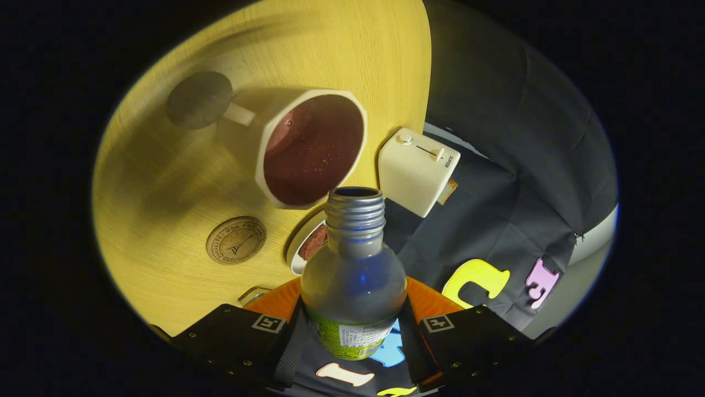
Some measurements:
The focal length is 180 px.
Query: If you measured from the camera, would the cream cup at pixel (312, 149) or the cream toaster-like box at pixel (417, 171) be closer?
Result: The cream cup is the nearer one.
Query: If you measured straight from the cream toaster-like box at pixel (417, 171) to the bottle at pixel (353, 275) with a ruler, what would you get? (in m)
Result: It comes to 0.302 m.
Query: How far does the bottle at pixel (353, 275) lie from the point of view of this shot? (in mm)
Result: 82 mm or so.
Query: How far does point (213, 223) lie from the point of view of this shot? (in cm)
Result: 15.3 cm or so.
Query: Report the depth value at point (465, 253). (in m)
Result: That's 0.621 m.
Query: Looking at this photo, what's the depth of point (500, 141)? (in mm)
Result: Estimated at 606 mm.
